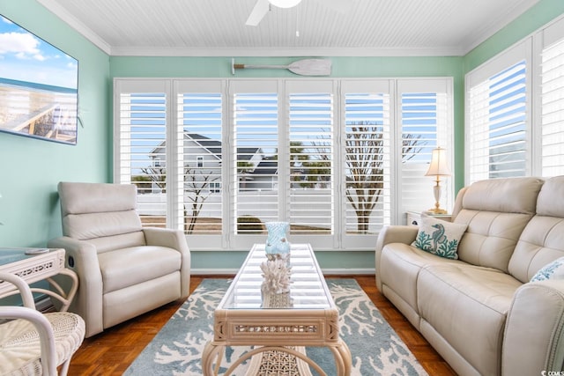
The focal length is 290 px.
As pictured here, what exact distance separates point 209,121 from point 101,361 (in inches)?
97.1

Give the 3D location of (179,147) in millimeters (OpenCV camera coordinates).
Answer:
(-1202, -475, 3383)

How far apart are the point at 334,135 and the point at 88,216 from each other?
261cm

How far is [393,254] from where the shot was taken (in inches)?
96.4

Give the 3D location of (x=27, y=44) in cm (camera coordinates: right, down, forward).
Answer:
(-191, -108, 217)

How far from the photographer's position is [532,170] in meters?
2.40

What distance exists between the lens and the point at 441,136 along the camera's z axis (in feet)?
11.1

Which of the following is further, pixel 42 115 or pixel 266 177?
pixel 266 177

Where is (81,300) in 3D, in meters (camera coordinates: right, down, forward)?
(-1.35, 0.76, 1.94)

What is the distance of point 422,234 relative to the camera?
2500mm

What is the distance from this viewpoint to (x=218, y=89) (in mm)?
3389

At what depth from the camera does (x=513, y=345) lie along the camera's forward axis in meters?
1.14

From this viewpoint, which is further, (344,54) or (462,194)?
(344,54)

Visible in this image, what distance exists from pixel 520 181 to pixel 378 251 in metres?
1.25

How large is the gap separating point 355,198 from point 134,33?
3050 millimetres

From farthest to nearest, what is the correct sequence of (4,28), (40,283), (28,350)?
(40,283) > (4,28) > (28,350)

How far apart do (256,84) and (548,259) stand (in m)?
2.99

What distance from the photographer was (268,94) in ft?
11.1

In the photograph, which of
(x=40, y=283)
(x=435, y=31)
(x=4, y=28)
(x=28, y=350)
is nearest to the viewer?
(x=28, y=350)

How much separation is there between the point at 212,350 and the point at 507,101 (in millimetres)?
3176

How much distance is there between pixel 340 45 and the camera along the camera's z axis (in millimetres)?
3371

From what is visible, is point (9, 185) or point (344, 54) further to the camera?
point (344, 54)

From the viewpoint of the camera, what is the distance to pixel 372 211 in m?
3.37
